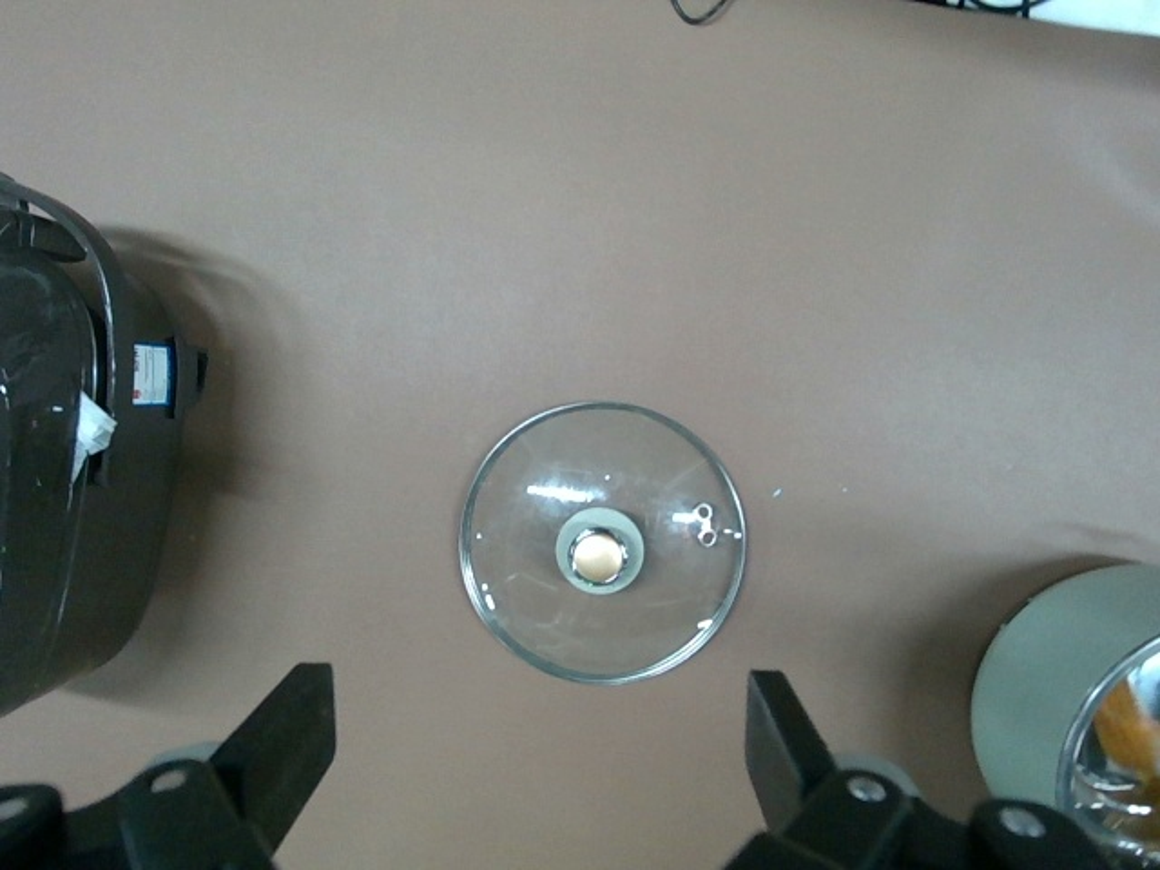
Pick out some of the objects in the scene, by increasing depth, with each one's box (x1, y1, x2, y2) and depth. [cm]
1. black plastic appliance: [0, 176, 207, 714]; 46.7 cm
2. glass pot lid: [460, 402, 747, 683]; 53.5 cm

